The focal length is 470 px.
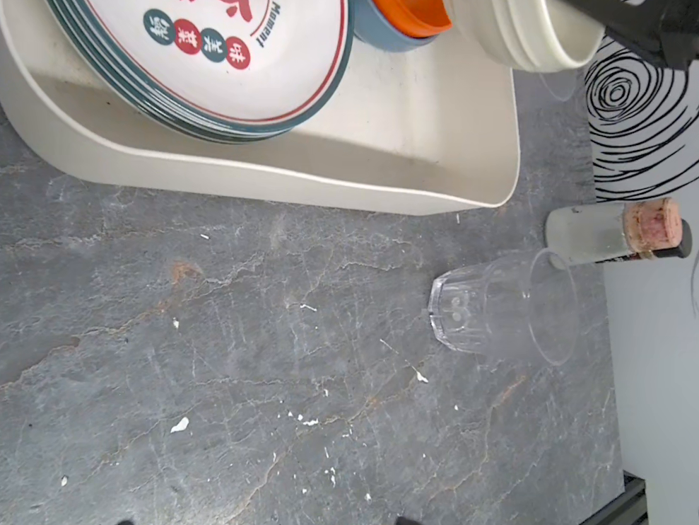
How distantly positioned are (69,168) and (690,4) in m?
0.302

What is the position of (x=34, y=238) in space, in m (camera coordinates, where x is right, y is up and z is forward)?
(-0.156, 0.011, 0.213)

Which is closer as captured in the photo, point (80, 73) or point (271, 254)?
point (80, 73)

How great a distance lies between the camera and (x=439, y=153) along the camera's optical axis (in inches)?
17.67

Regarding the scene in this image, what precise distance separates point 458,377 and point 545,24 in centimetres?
28.6

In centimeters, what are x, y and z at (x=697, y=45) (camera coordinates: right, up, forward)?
(16.9, 10.0, 27.1)

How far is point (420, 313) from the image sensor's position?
0.425 metres

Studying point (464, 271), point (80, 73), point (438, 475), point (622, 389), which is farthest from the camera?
point (622, 389)

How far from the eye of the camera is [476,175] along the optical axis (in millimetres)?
420

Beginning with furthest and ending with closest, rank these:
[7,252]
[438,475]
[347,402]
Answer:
[438,475] → [347,402] → [7,252]

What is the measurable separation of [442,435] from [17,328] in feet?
1.133

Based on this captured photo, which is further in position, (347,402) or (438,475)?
(438,475)

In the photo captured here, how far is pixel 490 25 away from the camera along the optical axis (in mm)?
270

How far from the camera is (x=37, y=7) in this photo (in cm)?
21.9

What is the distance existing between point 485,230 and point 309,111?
27.8cm

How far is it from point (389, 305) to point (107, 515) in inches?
9.73

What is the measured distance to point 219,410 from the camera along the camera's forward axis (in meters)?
0.277

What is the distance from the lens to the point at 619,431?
2.462ft

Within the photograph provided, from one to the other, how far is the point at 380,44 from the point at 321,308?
0.191 meters

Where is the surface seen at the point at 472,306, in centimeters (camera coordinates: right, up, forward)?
(10.8, -3.8, 46.1)

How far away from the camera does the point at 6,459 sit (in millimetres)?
195

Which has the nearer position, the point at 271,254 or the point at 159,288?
the point at 159,288

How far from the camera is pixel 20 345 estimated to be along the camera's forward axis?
204 millimetres
